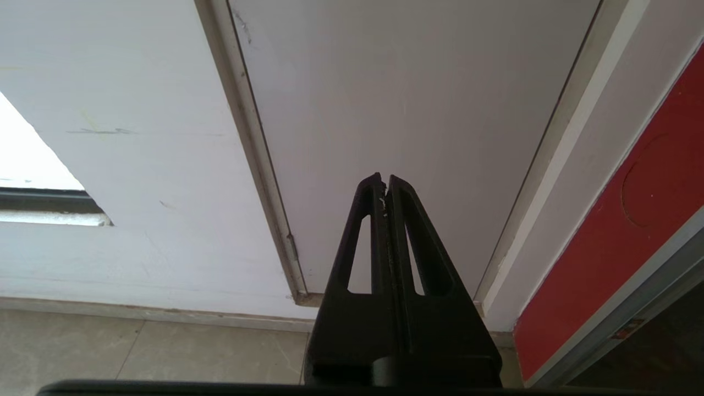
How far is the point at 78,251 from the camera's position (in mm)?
1009

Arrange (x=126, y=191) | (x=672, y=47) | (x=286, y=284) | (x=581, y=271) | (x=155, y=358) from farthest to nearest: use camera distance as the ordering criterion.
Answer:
(x=155, y=358), (x=286, y=284), (x=126, y=191), (x=581, y=271), (x=672, y=47)

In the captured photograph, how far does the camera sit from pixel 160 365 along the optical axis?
1.184 m

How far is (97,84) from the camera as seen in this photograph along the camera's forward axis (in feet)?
1.951

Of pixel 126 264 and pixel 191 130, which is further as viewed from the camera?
pixel 126 264

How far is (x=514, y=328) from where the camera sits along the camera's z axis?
1051 millimetres

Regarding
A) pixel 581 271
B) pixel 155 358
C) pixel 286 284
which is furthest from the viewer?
pixel 155 358

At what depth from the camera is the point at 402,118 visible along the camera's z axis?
24.37 inches

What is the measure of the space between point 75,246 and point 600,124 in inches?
49.38

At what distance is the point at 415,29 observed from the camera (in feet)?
1.672

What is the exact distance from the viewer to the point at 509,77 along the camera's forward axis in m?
0.549

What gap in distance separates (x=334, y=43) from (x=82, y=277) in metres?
1.120

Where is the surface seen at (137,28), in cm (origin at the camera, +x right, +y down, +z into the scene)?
(-31.0, -24.6, 51.8)

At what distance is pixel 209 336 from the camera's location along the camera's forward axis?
1239 mm

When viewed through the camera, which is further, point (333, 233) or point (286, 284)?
point (286, 284)

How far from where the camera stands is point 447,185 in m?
0.724

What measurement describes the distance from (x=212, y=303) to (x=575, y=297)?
1.020 m

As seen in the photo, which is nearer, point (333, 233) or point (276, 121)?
point (276, 121)

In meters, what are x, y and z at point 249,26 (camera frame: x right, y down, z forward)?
(-0.151, -0.253, 0.529)

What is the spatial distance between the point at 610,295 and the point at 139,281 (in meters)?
1.210

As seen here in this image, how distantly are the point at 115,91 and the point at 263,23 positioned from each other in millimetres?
287

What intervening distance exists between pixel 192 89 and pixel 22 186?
72.2 cm

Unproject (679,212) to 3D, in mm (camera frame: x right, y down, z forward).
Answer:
(436, 19, 478)
